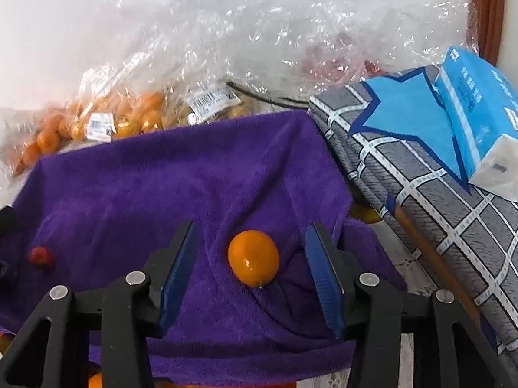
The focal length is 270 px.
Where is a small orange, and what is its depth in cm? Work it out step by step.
Pixel: (253, 257)
Opposite edges: (231, 270), (276, 246)
Size in pixels = √((276 − 231)² + (270 − 246)²) = 51 px
Real size ≈ 3.1 cm
Depth = focal length × real size / size in pixels = 270 × 3.1 / 51 = 16.4 cm
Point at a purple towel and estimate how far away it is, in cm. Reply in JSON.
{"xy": [168, 186], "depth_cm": 24.2}
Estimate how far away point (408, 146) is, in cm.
18.0
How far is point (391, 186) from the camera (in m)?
0.158
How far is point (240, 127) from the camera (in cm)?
24.7
